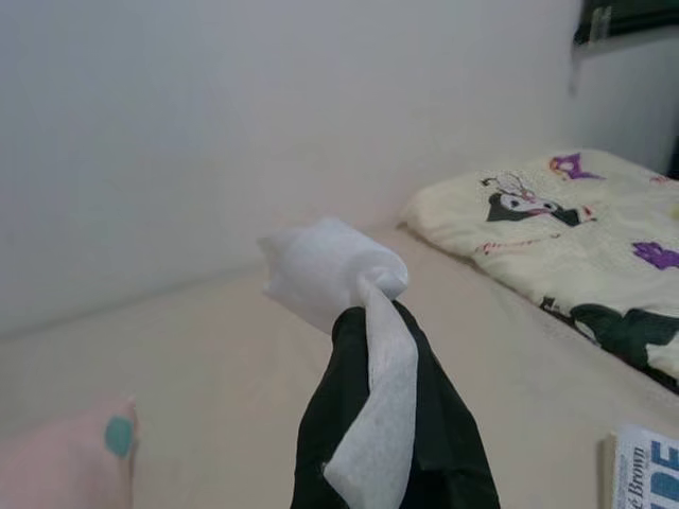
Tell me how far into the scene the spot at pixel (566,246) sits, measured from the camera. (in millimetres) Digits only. 742
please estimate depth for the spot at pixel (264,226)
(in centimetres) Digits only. 84.9
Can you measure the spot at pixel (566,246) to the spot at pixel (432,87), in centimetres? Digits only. 41.6
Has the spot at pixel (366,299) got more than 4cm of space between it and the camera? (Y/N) Y.
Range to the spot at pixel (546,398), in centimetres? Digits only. 53.4
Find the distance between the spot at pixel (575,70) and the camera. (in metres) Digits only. 1.035
